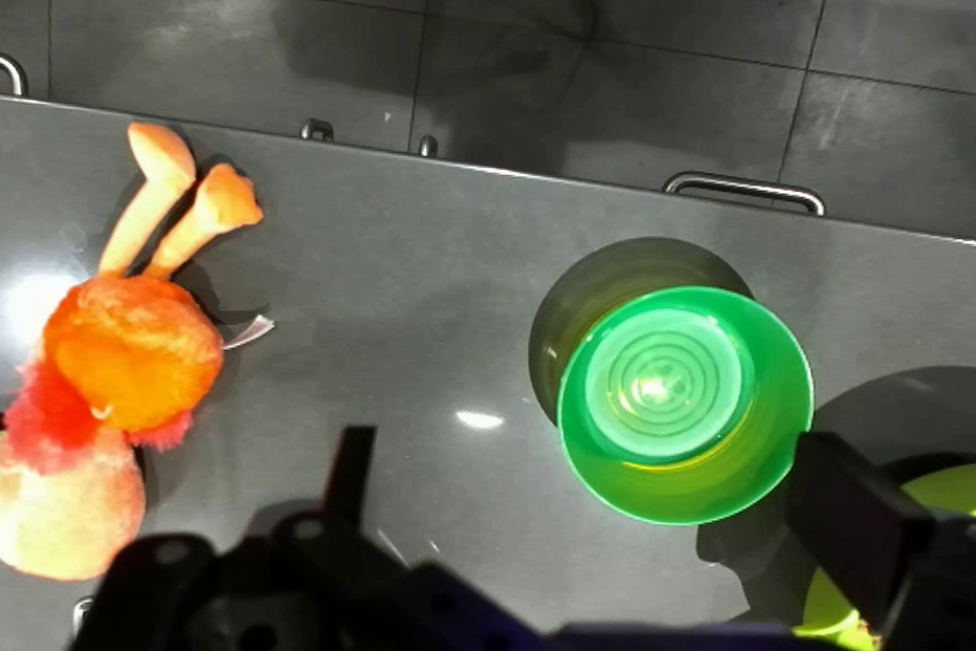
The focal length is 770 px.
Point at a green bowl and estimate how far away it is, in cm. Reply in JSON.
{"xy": [685, 389], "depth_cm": 41.1}
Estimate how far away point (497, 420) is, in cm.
42.9
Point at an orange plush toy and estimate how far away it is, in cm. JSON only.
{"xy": [127, 363], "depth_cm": 35.3}
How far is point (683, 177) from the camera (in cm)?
125.4
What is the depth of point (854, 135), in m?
1.295
